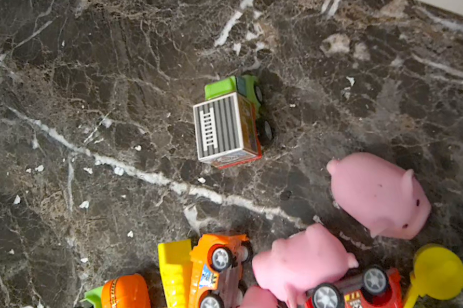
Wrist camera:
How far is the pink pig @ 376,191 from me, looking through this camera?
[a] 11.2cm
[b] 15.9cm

[b] 15.9cm

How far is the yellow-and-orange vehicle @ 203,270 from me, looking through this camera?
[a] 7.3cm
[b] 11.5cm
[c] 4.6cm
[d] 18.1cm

[d] 18.1cm

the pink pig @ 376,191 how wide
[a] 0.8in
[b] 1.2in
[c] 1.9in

[b] 1.2in

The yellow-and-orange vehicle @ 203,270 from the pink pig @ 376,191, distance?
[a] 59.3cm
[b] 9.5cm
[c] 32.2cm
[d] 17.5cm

[b] 9.5cm

